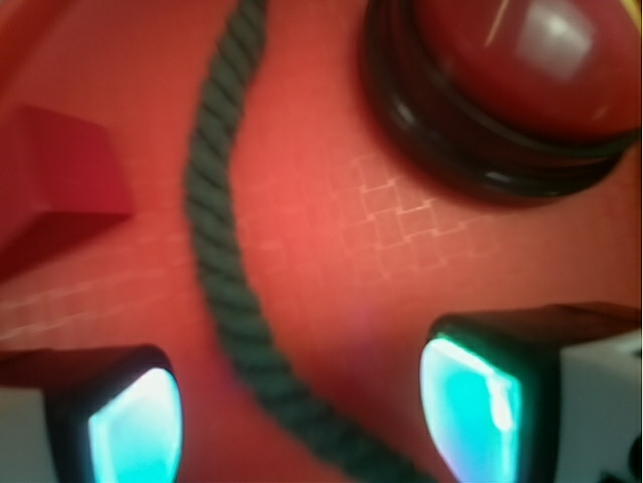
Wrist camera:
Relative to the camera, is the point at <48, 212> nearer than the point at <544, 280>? Yes.
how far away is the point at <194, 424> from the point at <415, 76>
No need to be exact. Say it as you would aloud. One hundred one millimetres.
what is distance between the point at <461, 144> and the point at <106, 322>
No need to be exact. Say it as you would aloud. One hundred two millimetres.
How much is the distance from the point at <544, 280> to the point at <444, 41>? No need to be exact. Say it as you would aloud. Sixty-eight millimetres.
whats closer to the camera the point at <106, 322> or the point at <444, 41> The point at <444, 41>.
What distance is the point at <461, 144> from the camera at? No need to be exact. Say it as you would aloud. Seventy-eight millimetres.
